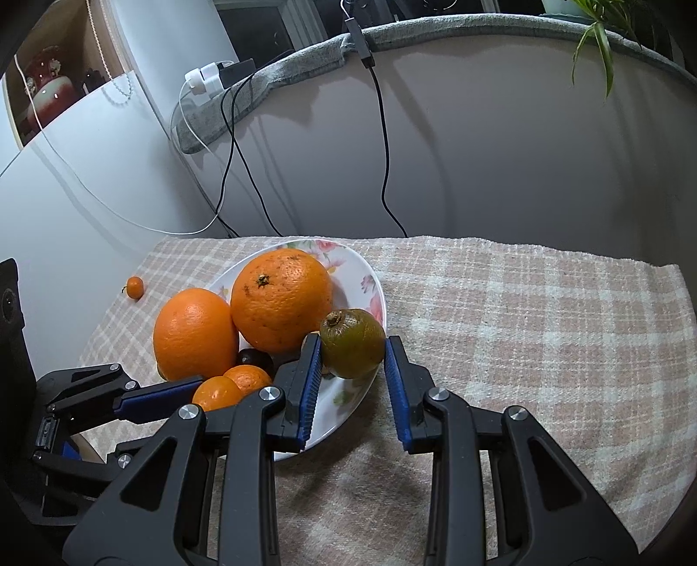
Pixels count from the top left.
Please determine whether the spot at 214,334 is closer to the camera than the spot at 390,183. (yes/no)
yes
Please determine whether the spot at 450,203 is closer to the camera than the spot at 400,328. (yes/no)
no
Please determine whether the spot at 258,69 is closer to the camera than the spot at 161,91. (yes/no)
yes
